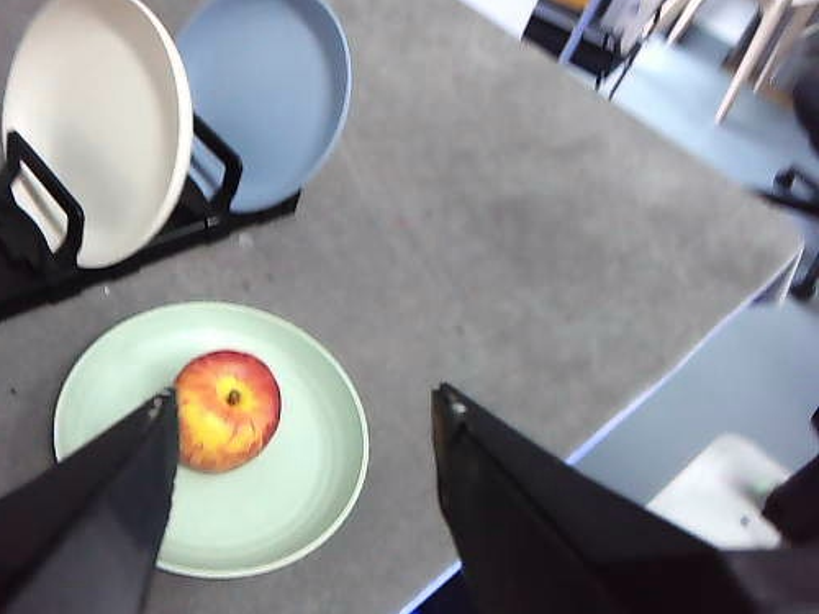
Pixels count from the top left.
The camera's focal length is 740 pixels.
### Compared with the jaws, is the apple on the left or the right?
left

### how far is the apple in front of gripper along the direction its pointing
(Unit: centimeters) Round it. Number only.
29

